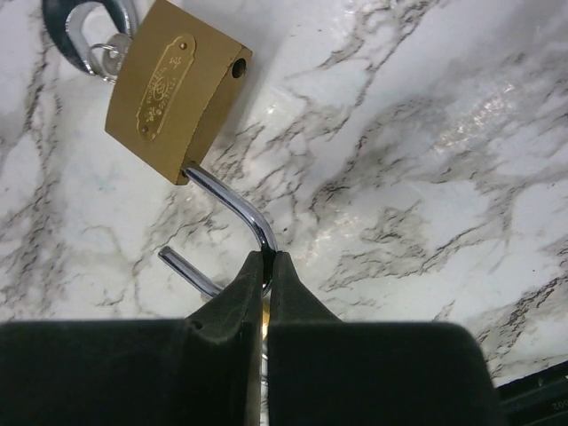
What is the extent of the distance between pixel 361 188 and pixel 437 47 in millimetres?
71

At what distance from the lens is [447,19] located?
0.476ft

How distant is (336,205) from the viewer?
186 millimetres

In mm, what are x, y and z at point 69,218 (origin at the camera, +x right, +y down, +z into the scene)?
(-143, 3, 227)

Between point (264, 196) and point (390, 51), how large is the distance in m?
0.093

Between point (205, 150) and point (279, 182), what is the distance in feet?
0.140

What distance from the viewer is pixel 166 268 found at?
22.6cm

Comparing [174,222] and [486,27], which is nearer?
[486,27]

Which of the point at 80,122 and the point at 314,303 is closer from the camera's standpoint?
the point at 314,303

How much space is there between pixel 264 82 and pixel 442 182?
10.0 cm

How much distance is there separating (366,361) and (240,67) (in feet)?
0.480

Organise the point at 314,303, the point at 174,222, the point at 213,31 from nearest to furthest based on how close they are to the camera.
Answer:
the point at 314,303 → the point at 213,31 → the point at 174,222

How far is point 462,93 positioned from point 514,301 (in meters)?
0.114

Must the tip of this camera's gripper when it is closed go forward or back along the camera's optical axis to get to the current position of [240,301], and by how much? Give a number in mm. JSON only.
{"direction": "back", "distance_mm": 57}

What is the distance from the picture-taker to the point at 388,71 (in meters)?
0.157

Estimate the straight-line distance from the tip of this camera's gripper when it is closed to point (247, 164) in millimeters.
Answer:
62

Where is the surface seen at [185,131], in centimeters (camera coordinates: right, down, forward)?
(-4.3, -3.5, 14.8)

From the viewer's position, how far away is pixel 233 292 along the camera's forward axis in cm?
9.9

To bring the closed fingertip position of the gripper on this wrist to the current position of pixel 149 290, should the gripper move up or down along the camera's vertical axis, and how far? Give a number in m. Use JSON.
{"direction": "down", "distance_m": 0.032}

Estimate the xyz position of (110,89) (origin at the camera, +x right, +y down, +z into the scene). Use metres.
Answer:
(-0.095, -0.068, 0.187)

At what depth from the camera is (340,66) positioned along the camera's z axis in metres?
0.160

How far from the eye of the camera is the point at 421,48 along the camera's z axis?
0.151m

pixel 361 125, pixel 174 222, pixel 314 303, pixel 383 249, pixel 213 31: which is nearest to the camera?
pixel 314 303

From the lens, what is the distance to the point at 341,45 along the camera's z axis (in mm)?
157

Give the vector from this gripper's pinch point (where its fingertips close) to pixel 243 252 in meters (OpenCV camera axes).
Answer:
(-0.020, 0.003, 0.060)

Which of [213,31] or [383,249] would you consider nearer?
[213,31]

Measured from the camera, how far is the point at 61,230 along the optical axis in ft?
0.763
